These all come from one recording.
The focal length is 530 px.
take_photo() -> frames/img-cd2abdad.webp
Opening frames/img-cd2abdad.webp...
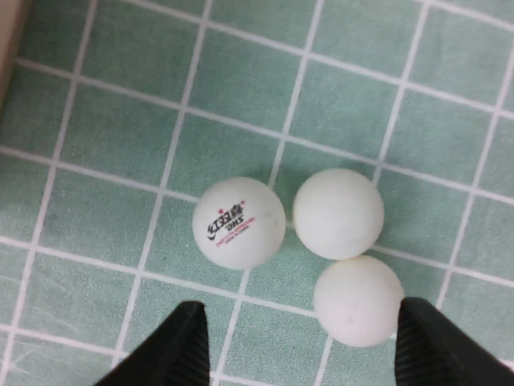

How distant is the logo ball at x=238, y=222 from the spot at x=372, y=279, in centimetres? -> 6.4
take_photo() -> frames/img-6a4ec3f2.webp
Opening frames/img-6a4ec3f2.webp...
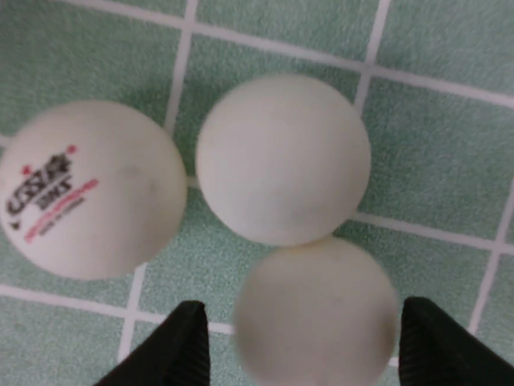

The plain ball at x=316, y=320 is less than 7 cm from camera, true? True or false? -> False.
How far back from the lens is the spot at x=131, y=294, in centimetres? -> 14.8
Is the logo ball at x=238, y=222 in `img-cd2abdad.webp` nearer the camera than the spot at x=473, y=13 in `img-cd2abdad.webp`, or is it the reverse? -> logo ball at x=238, y=222 in `img-cd2abdad.webp`
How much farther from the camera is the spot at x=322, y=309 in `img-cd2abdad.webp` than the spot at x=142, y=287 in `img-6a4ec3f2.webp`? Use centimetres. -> 8.3
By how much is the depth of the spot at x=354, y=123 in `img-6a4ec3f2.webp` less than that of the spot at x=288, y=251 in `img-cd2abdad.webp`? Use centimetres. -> 13.7
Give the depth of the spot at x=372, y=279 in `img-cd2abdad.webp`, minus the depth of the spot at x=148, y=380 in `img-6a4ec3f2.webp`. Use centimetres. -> 14.1
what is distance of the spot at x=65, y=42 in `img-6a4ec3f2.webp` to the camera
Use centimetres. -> 13.9
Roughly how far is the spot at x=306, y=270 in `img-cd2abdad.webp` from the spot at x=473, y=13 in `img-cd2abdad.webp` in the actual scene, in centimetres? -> 14.6
